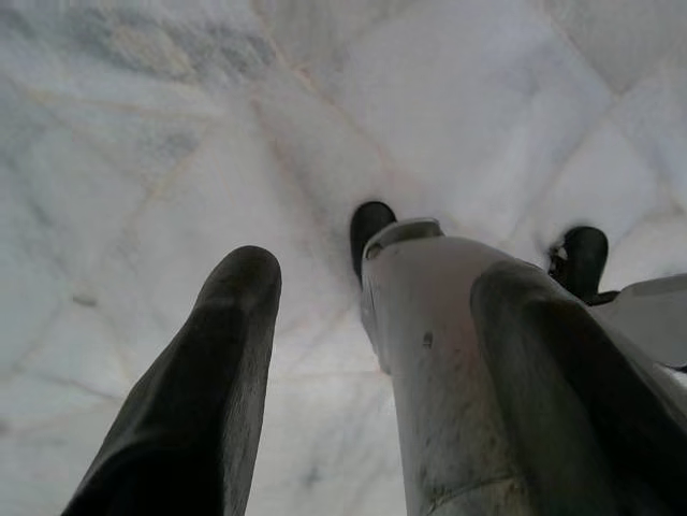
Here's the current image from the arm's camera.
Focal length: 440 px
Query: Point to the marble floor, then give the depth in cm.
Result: (162, 141), 57 cm
